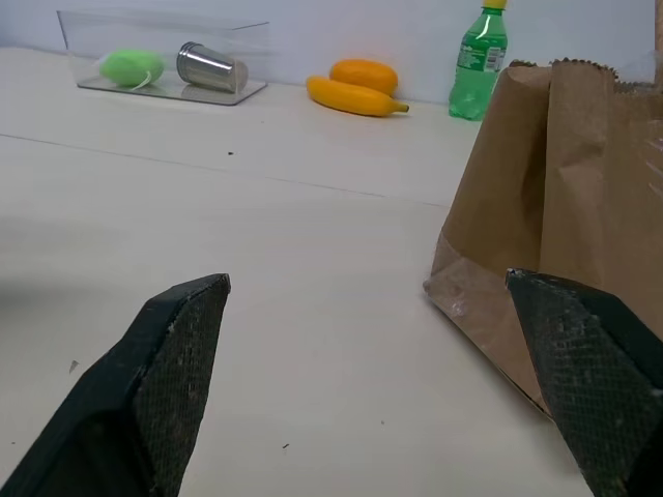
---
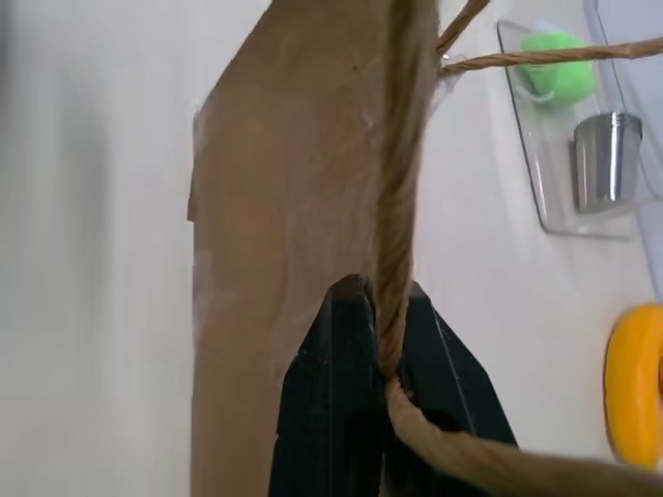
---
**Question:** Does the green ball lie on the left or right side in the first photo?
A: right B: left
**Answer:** B

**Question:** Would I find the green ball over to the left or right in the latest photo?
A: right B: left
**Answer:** A

